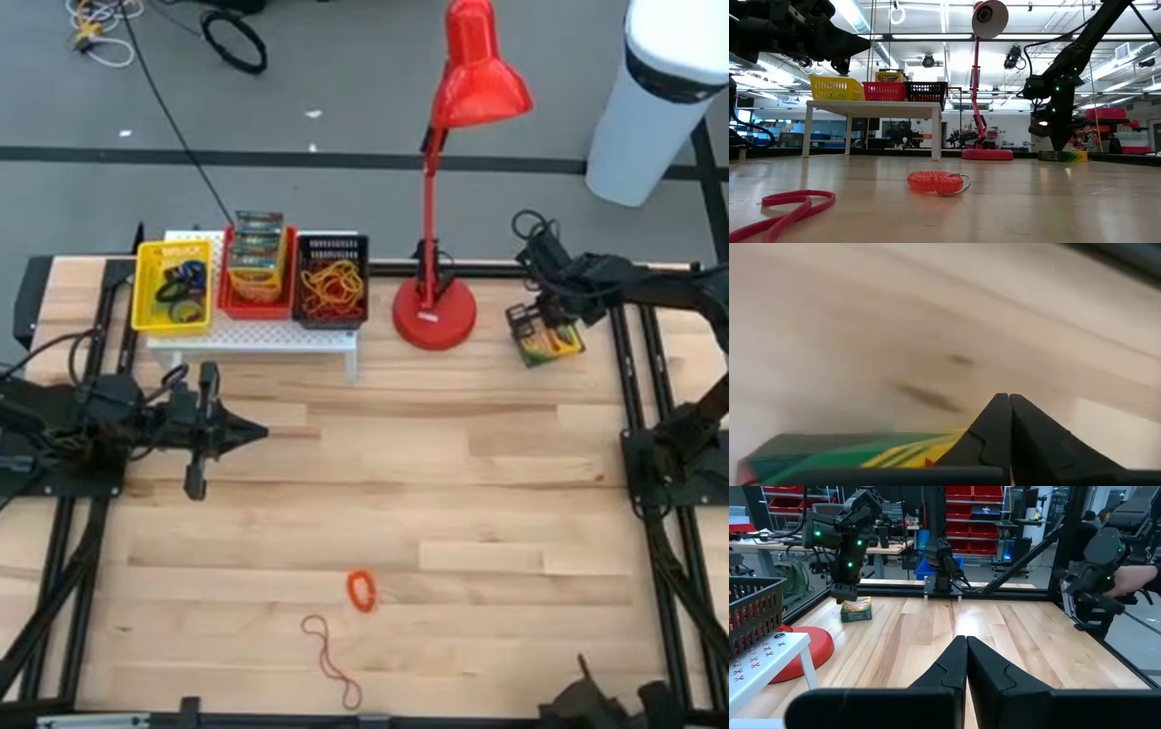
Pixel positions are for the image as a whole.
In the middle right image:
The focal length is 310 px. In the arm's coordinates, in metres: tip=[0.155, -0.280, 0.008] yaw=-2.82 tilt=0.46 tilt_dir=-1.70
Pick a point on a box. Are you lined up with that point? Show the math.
Box: pixel (931, 449)
Where the gripper would land: (998, 399)
Error right in the picture ~ -0.028 m
Error up in the picture ~ -0.012 m
Picture right, in the arm's axes = (cos(yaw), sin(yaw)) = (cos(-2.82), sin(-2.82)) = (-0.949, -0.316)
Picture up, in the arm's axes = (-sin(yaw), cos(yaw)) = (0.316, -0.949)
Move = error right * picture right + error up * picture up = -0.028 * (-0.949, -0.316) + (-0.012) * (0.316, -0.949) = (0.023, 0.020) m
New position = tip + move = (0.155, -0.280) + (0.023, 0.020) = (0.178, -0.260) m
Distance to move = sqrt(0.023**2 + 0.020**2) = 0.030 m
Lined up (within 0.02 m)? 0.030 >= 0.02, so no
